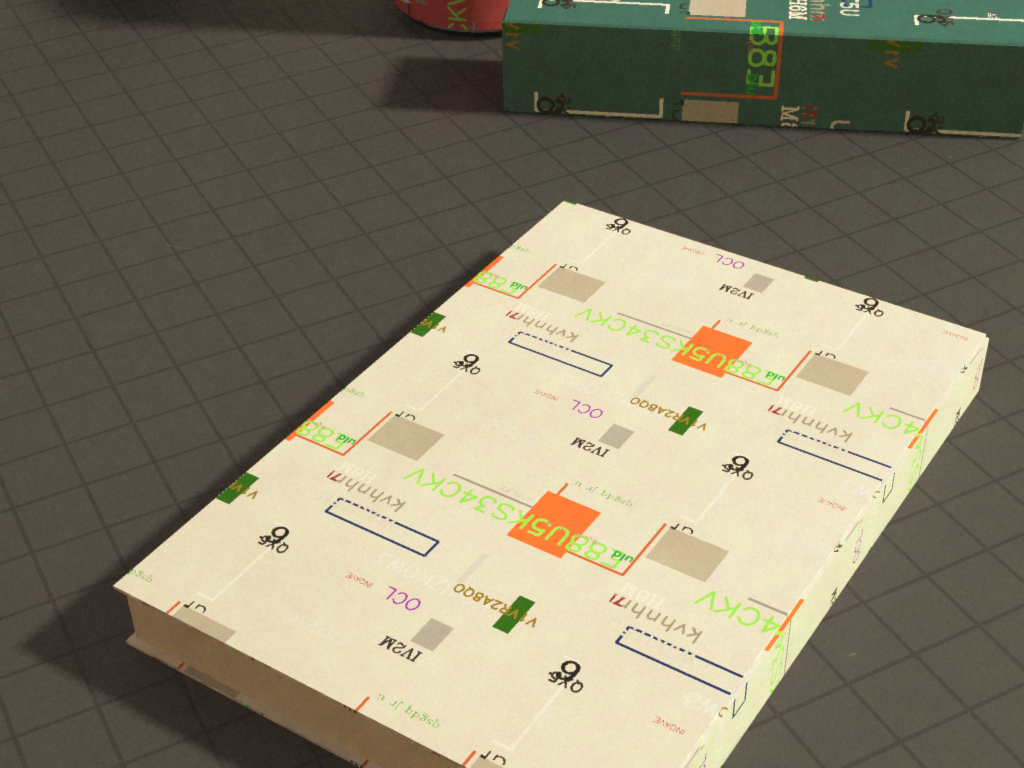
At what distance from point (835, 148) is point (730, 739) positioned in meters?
0.27

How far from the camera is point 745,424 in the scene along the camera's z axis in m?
0.42

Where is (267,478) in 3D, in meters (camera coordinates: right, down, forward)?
(-0.061, 0.024, 0.408)

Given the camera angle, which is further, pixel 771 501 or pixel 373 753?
pixel 771 501

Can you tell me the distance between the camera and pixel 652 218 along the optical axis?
21.13 inches

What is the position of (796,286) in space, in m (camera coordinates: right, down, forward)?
(0.082, -0.028, 0.470)

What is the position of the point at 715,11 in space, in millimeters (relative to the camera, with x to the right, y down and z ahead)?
(71, -131, 575)

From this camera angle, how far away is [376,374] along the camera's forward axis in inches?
17.36

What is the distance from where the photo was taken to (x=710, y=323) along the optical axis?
0.46 m

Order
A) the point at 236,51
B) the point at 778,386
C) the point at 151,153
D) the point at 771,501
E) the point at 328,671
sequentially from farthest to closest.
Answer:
the point at 236,51, the point at 151,153, the point at 778,386, the point at 771,501, the point at 328,671

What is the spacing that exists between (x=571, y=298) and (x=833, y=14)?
0.17 meters

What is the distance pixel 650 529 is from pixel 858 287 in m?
0.15

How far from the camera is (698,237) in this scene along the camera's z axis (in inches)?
20.75

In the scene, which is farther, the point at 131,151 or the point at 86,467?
the point at 131,151

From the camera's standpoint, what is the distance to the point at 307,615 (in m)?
0.37

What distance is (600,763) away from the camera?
13.22 inches

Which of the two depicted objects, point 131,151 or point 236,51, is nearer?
point 131,151

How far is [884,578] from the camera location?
1.324 ft

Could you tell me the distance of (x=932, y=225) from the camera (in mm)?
530

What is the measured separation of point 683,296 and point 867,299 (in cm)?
5.2

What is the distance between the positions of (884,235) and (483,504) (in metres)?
0.20

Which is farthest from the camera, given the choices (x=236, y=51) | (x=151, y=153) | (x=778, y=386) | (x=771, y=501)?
(x=236, y=51)

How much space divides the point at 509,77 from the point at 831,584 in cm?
26.3
